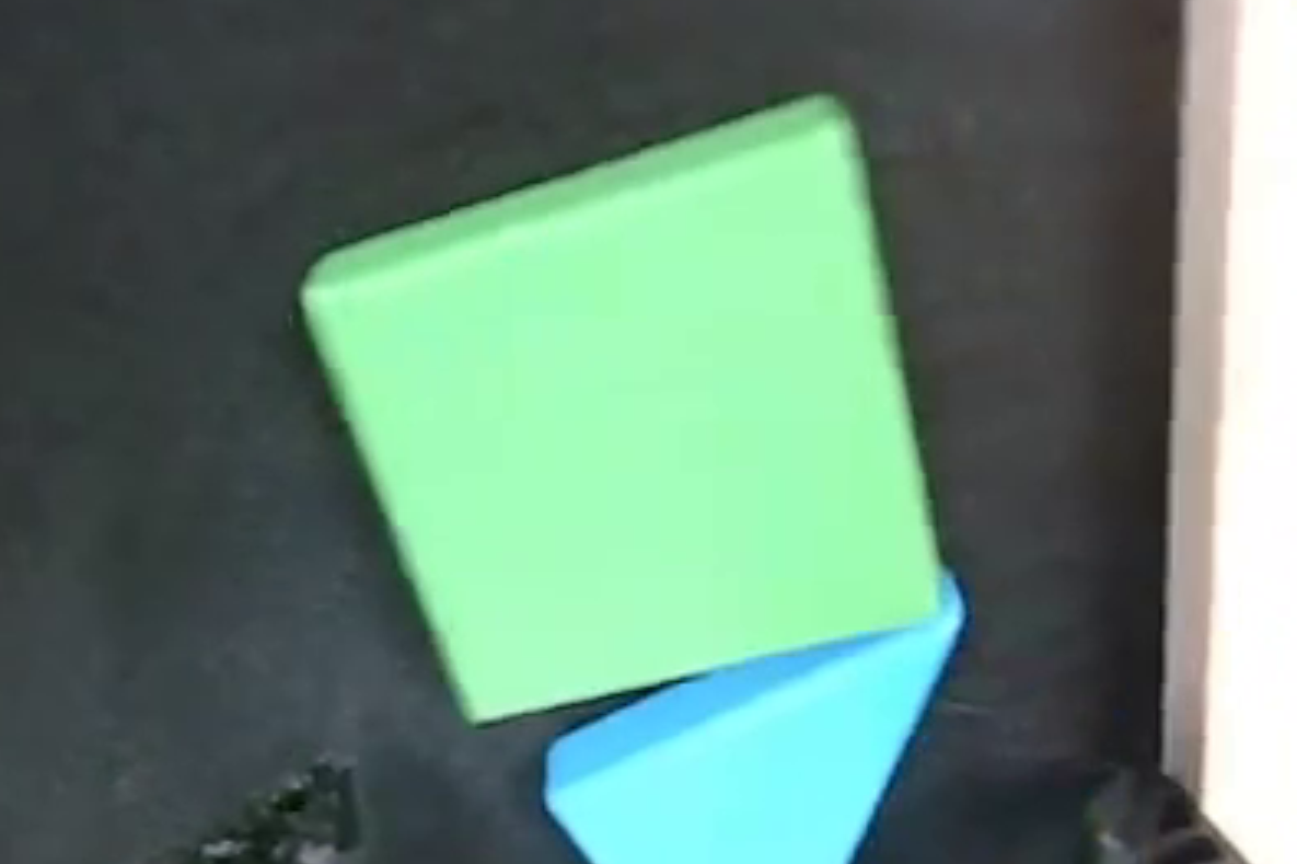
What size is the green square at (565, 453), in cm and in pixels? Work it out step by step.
Real size ≈ 3.6 cm
Edge pixels: (386, 511), (896, 348)
Apparent size = sqrt((896 - 386)^2 + (511 - 348)^2) = 535 px
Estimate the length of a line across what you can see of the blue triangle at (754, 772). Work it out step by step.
Real size ≈ 2.2 cm
Edge pixels: (621, 710), (867, 826)
Apparent size = sqrt((867 - 621)^2 + (826 - 710)^2) = 272 px
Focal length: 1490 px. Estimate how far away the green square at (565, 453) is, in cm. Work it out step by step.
Distance = focal length * real size / apparent size = 1490 * 3.6 / 535 = 10.0 cm
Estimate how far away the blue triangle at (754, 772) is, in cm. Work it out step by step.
Distance = focal length * real size / apparent size = 1490 * 2.2 / 272 = 12.1 cm
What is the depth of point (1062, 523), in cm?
11.2
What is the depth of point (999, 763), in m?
0.123
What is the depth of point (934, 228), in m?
0.101
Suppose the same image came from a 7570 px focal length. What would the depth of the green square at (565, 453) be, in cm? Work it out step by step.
Distance = focal length * real size / apparent size = 7570 * 3.6 / 535 = 50.9 cm
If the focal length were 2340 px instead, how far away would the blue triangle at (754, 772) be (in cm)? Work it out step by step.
Distance = focal length * real size / apparent size = 2340 * 2.2 / 272 = 18.9 cm
